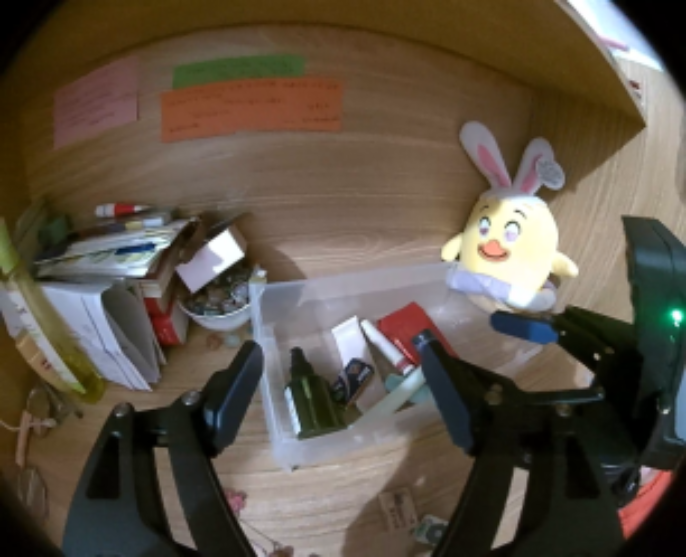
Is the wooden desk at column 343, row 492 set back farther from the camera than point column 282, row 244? no
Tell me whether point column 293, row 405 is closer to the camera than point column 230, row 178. yes
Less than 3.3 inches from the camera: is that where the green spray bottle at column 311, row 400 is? no
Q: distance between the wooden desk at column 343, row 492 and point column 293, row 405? The distance is about 3.5 inches.
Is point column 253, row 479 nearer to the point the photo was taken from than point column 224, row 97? yes
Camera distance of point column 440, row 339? The depth is 10.9 inches.
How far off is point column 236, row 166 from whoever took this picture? 10.3 inches from the camera.
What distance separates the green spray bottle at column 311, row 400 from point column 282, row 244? approx 8.2 inches
